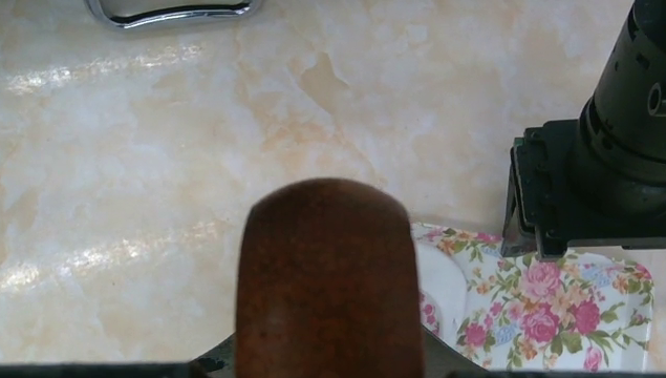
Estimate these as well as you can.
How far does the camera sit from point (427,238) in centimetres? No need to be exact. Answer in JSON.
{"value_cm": 32}
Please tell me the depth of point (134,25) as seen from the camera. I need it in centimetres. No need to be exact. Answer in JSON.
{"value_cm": 29}
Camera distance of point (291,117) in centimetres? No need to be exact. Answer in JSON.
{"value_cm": 31}
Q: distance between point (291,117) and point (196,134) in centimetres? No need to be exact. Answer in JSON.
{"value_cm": 6}
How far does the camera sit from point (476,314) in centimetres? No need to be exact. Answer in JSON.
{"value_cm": 32}
